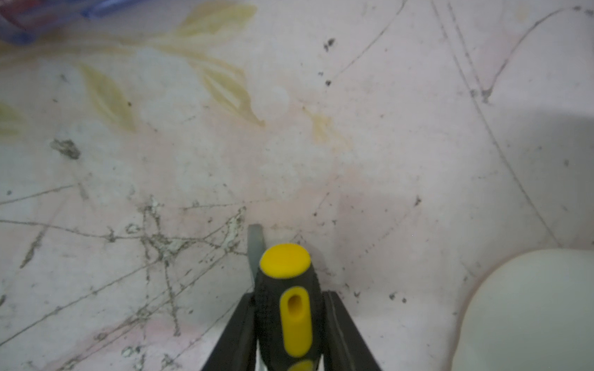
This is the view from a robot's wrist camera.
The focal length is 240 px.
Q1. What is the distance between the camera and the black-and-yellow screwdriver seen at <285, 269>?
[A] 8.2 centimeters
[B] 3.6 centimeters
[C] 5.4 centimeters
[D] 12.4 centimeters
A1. [A] 8.2 centimeters

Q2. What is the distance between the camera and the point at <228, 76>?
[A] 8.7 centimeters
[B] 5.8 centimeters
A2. [A] 8.7 centimeters

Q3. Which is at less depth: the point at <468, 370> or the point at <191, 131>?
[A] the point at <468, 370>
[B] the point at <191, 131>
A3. [B] the point at <191, 131>

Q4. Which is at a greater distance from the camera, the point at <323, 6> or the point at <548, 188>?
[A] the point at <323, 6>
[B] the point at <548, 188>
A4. [B] the point at <548, 188>

